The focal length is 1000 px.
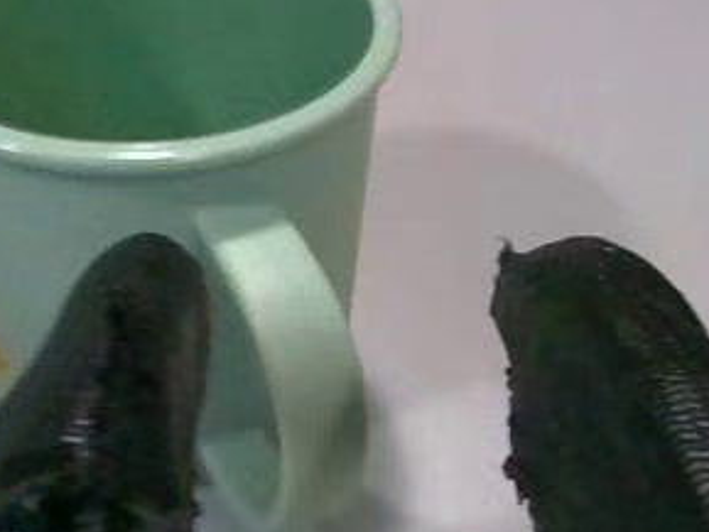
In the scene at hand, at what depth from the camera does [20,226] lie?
133 mm

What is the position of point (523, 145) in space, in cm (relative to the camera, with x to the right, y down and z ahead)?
(4.6, -3.3, 27.3)

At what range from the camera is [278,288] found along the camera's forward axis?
129 mm

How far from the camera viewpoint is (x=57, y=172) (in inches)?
5.06

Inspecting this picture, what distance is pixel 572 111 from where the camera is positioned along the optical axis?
0.941ft

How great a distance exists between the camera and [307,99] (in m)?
0.189

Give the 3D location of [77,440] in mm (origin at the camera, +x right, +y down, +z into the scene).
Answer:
(-18, 11, 65)

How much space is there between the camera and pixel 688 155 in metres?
0.276

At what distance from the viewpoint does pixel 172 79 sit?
203mm

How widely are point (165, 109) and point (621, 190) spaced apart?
0.405 ft

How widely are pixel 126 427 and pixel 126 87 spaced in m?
0.145

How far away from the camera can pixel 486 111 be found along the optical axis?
0.284 metres

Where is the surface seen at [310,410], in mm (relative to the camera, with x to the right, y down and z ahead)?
(-6, 18, 127)

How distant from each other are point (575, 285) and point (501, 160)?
0.610 feet

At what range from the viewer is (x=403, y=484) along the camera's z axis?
0.625 ft
